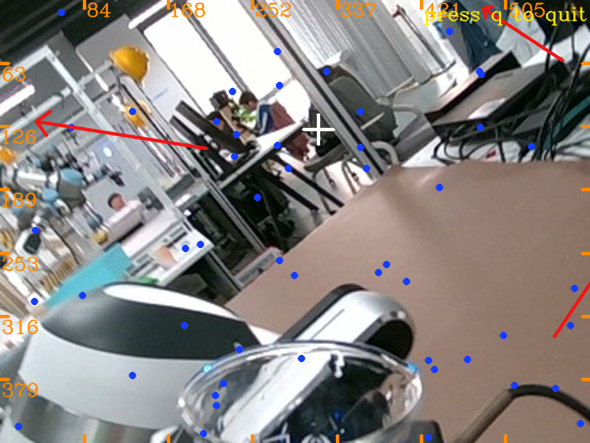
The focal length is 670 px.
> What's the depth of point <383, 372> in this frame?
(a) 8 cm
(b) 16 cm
(b) 16 cm
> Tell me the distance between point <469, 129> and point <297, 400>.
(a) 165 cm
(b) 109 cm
(b) 109 cm
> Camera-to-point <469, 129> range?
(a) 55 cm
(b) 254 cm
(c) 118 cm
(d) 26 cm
(c) 118 cm
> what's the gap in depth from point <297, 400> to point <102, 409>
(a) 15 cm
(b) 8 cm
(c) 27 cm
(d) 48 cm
(b) 8 cm
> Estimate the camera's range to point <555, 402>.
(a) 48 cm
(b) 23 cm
(a) 48 cm
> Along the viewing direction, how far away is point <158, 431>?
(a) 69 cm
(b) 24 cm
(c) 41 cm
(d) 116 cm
(b) 24 cm
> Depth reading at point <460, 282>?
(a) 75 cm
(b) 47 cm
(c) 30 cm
(a) 75 cm
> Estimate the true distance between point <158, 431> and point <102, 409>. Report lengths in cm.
2 cm
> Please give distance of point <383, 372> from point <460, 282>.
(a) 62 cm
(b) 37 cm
(a) 62 cm
